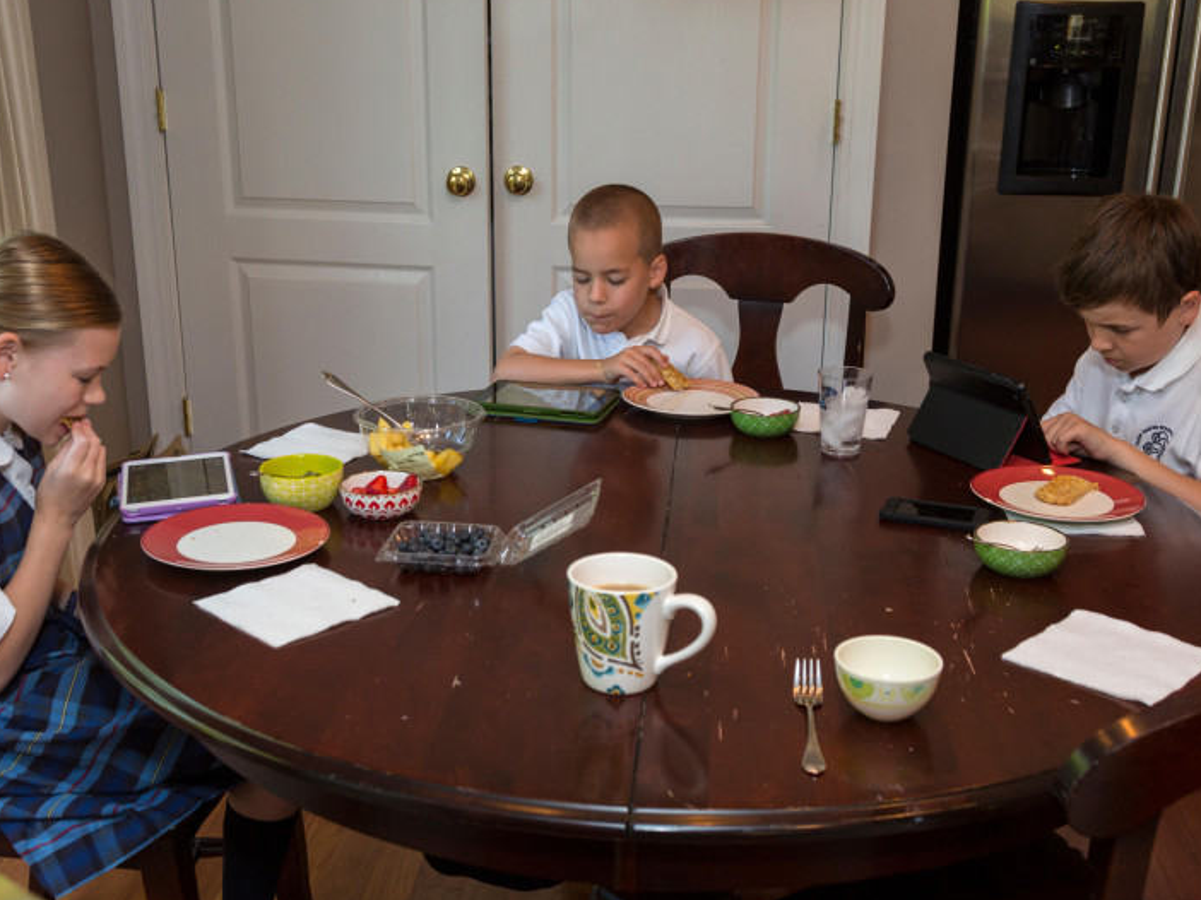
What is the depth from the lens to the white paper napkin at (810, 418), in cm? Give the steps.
Edges: (798, 418), (894, 424)
Physical size across the view ≈ 15.6 cm
Size in the image = sqrt((894 - 798)^2 + (424 - 418)^2) = 96 px
Focal length ≈ 1160 px
Distance = focal length * physical size / size in the image = 1160 * 15.6 / 96 = 188.5 cm
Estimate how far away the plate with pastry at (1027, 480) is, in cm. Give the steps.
Edges: (969, 487), (1145, 502)
Physical size across the view ≈ 22.2 cm
Size in the image = sqrt((1145 - 969)^2 + (502 - 487)^2) = 177 px
Distance = focal length * physical size / size in the image = 1160 * 22.2 / 177 = 145.5 cm
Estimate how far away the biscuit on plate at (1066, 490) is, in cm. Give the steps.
Edges: (1038, 487), (1095, 490)
Physical size across the view ≈ 7.2 cm
Size in the image = sqrt((1095 - 1038)^2 + (490 - 487)^2) = 57 px
Distance = focal length * physical size / size in the image = 1160 * 7.2 / 57 = 146.5 cm
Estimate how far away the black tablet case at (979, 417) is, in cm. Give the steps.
Edges: (916, 412), (1051, 459)
Physical size across the view ≈ 20.4 cm
Size in the image = sqrt((1051 - 916)^2 + (459 - 412)^2) = 143 px
Distance = focal length * physical size / size in the image = 1160 * 20.4 / 143 = 165.5 cm
